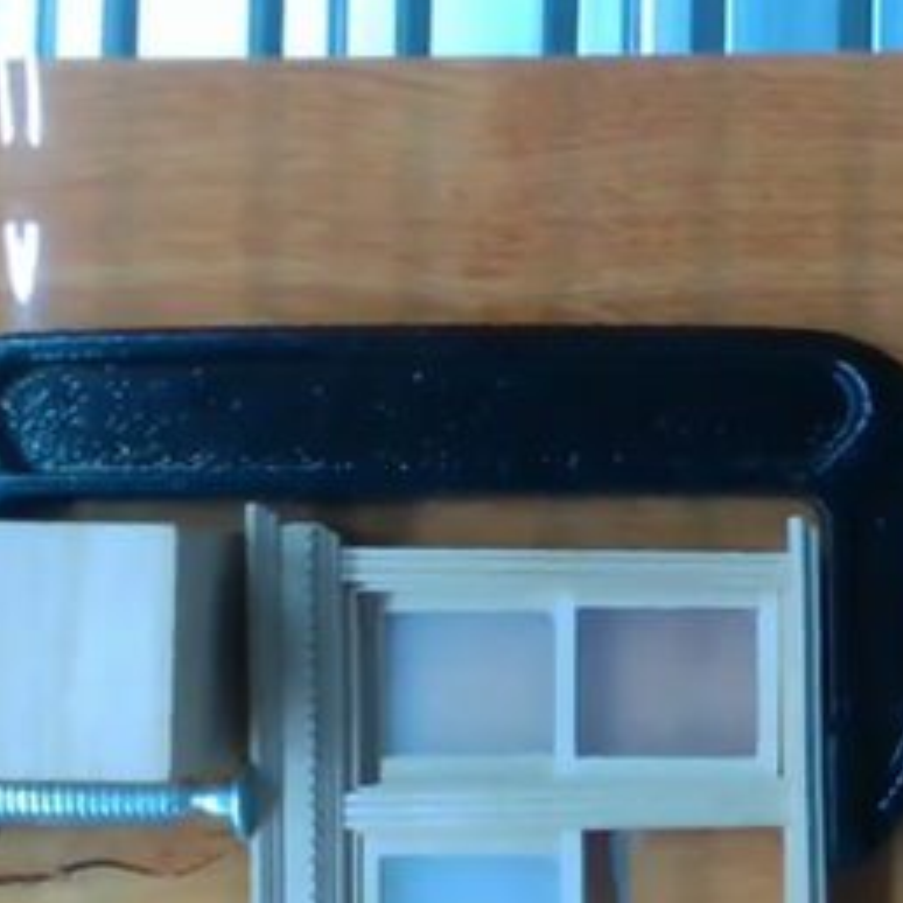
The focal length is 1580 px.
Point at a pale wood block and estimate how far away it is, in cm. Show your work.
Position in the image: (78, 610)
Edge pixels: (78, 778), (84, 523)
Apparent size = sqrt((84 - 78)^2 + (778 - 523)^2) = 255 px
Physical size: about 6.0 cm
Distance = focal length * physical size / apparent size = 1580 * 6.0 / 255 = 37.2 cm
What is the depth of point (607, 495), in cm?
43.0
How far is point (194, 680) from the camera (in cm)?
38.4
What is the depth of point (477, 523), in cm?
43.0
